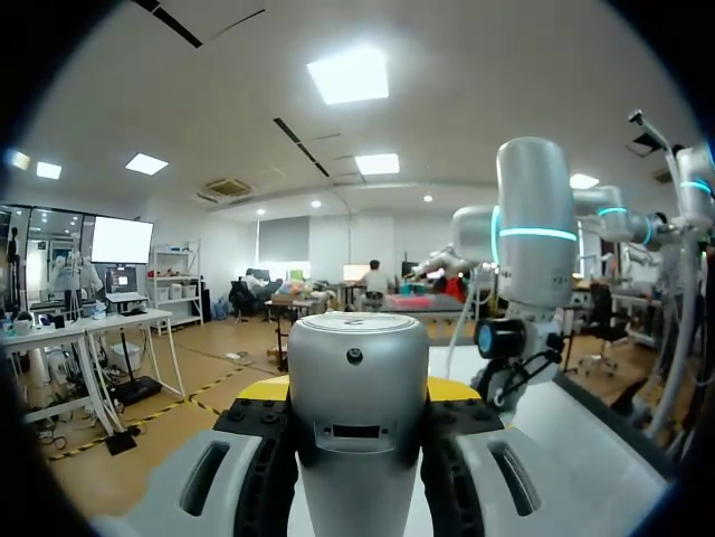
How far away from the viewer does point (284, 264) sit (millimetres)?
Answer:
5236
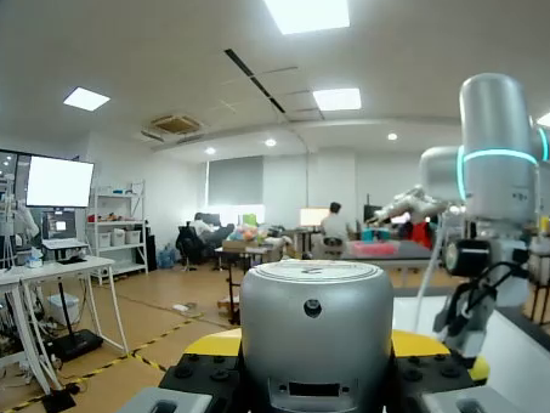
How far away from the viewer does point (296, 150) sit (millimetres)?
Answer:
5169
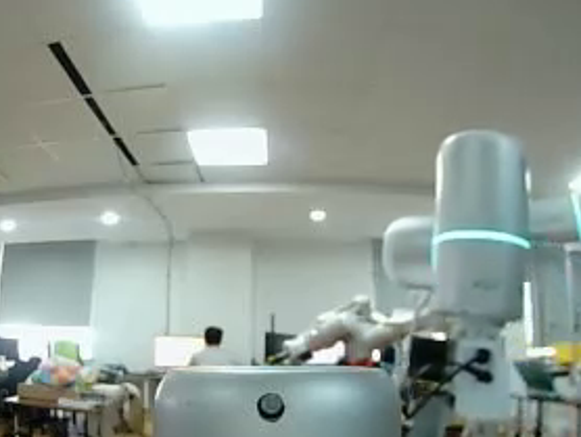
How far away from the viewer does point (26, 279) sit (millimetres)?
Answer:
4737
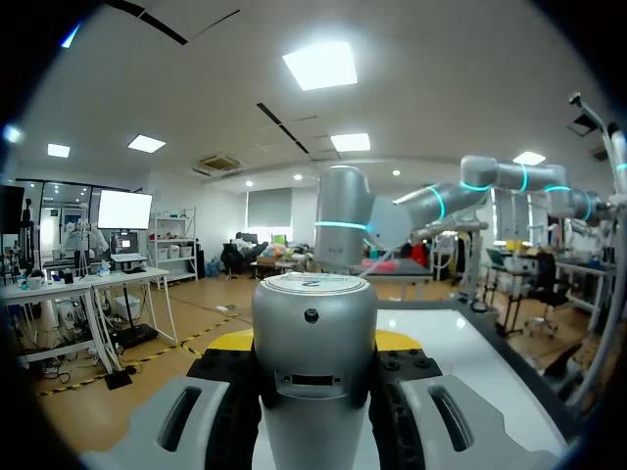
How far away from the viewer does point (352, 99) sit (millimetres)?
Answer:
1985
